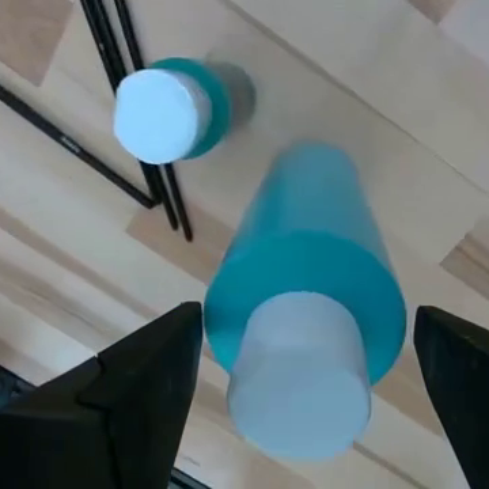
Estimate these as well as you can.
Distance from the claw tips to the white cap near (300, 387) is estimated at 3.1 cm.
